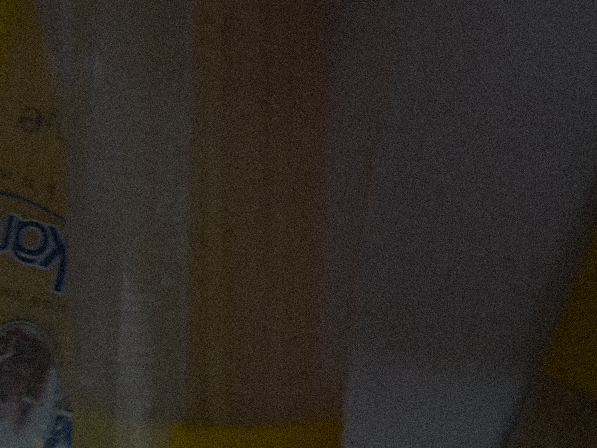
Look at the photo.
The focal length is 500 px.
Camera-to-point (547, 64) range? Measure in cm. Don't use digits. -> twenty centimetres
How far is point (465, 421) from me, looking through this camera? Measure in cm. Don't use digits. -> nineteen centimetres
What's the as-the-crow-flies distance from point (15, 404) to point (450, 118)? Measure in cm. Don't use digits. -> nineteen centimetres
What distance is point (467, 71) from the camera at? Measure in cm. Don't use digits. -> twenty centimetres
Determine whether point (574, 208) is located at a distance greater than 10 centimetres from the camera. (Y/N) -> Y
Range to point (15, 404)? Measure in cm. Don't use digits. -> eighteen centimetres
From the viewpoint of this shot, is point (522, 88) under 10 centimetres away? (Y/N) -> N
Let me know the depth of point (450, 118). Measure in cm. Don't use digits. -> twenty centimetres
